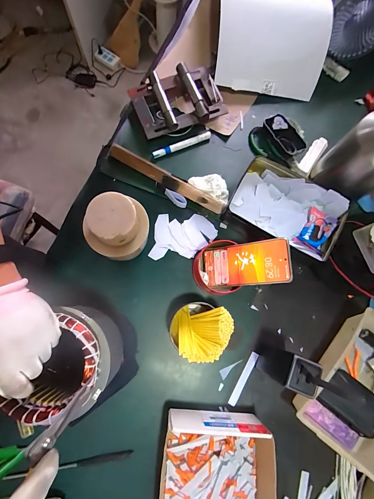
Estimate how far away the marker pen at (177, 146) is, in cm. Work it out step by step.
Opposite edges: (151, 157), (211, 134)
Real size across the view ≈ 14.6 cm
Size in pixels = √((211 − 151)² + (157 − 134)²) = 64 px
Focal length ≈ 250 px
Distance = focal length × real size ÷ size in pixels = 250 × 14.6 ÷ 64 = 57.0 cm
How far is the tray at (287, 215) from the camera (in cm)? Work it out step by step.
Opposite edges: (239, 183), (340, 233)
Real size across the view ≈ 23.4 cm
Size in pixels = √((340 − 239)² + (233 − 183)²) = 113 px
Distance = focal length × real size ÷ size in pixels = 250 × 23.4 ÷ 113 = 51.8 cm
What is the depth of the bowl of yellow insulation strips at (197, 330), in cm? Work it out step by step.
Opposite edges: (169, 329), (234, 329)
Real size across the view ≈ 12.0 cm
Size in pixels = 234 − 169 = 65 px
Distance = focal length × real size ÷ size in pixels = 250 × 12.0 ÷ 65 = 46.2 cm
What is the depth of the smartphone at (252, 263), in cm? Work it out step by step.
Opposite edges: (204, 267), (290, 259)
Real size across the view ≈ 16.0 cm
Size in pixels = √((290 − 204)² + (267 − 259)²) = 86 px
Distance = focal length × real size ÷ size in pixels = 250 × 16.0 ÷ 86 = 46.5 cm
